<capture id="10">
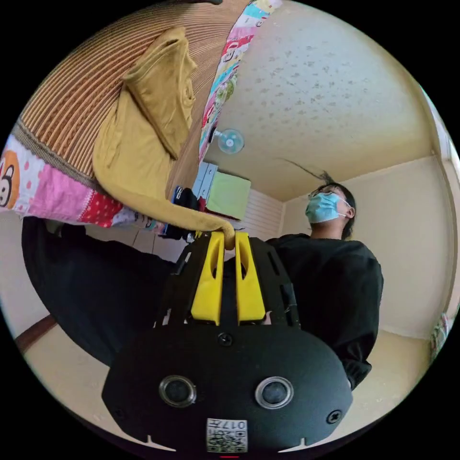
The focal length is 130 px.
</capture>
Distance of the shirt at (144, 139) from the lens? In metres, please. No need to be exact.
Approx. 0.22 m
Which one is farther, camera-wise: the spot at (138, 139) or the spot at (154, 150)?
The spot at (154, 150)
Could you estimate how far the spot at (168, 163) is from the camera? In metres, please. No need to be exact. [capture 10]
Approx. 0.42 m
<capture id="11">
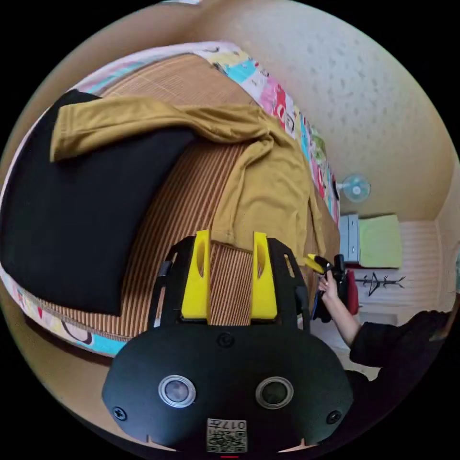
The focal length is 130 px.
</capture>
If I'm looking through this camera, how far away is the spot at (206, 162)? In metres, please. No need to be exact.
Approx. 0.28 m
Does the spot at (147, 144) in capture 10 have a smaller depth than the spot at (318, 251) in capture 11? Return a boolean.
True
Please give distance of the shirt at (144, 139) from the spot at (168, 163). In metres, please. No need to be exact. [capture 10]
Approx. 0.21 m
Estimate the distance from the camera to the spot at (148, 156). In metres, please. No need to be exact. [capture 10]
Approx. 0.27 m
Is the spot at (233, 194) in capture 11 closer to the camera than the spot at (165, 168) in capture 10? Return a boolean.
True
